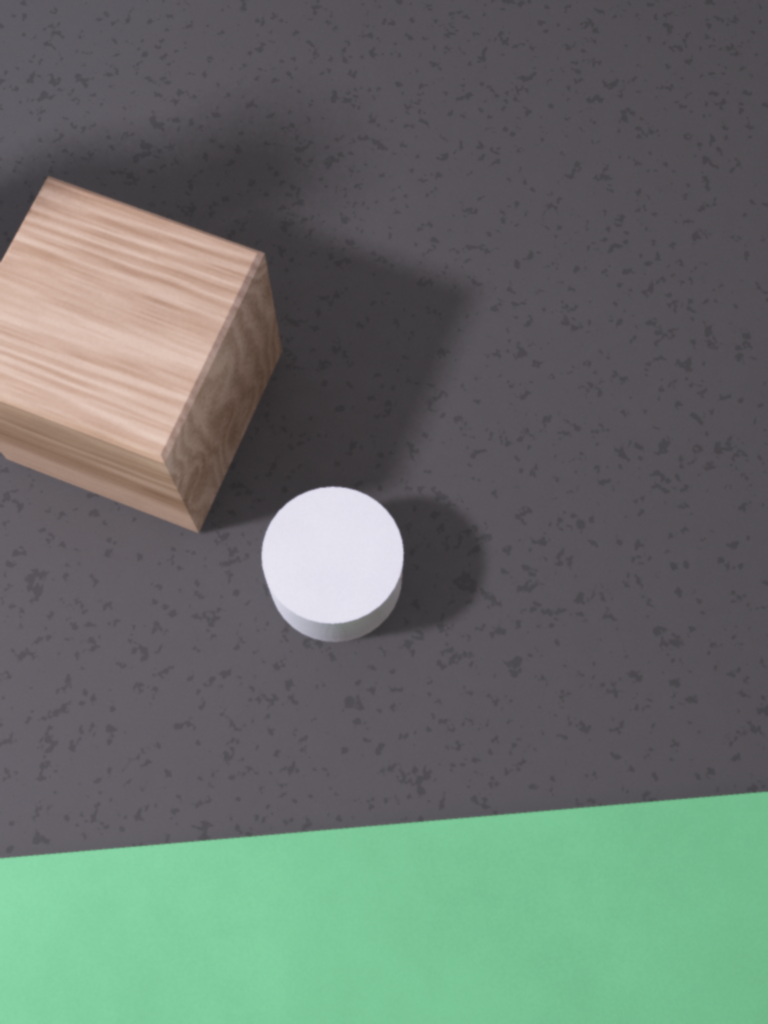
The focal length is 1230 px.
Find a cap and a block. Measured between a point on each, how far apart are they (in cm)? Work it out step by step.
Cap: pixel (333, 563), depth ≈ 32.1 cm
Block: pixel (130, 351), depth ≈ 29.9 cm
Difference across the image ≈ 7.1 cm
Depth difference = 32.1 − 29.9 = 2.2 cm
Straight-line distance = √(difference across the image² + depth difference²) = √(7.1² + 2.2²) = 7.4 cm
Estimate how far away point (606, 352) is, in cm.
36.5
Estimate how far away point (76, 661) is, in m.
0.337
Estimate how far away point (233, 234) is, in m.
0.377
